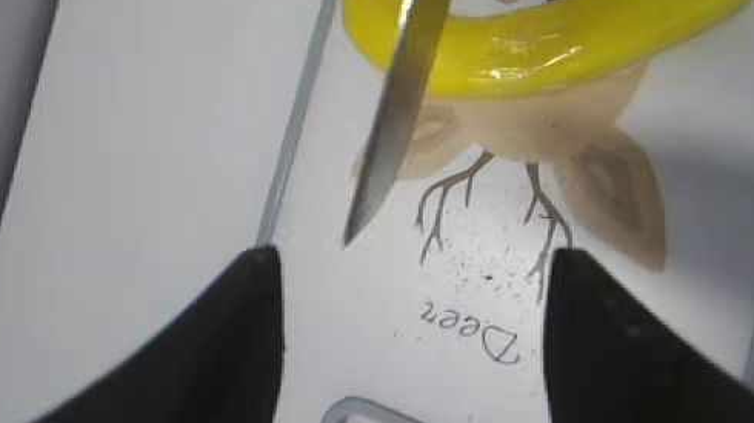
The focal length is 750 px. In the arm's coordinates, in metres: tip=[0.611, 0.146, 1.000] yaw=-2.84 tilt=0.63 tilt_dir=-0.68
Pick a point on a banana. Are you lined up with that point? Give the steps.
Banana: pixel (550, 46)
Going straight down, the gripper lands at: (596, 260)
Offset right in the image: about -0.010 m
Offset up in the image: about 0.084 m
Image right, in the arm's axes = (cos(yaw), sin(yaw)) = (cos(-2.84), sin(-2.84)) = (-0.955, -0.297)
Image up, in the arm's axes = (-sin(yaw), cos(yaw)) = (0.297, -0.955)
Move = offset right * image right + offset up * image up = -0.010 * (-0.955, -0.297) + 0.084 * (0.297, -0.955) = (0.034, -0.077) m
Target = tip + move = (0.611, 0.146) + (0.034, -0.077) = (0.645, 0.069) m
Length of the move = sqrt(0.034^2 + (-0.077)^2) = 0.084 m
Lined up (within 0.02 m)? 0.084 >= 0.02, so no
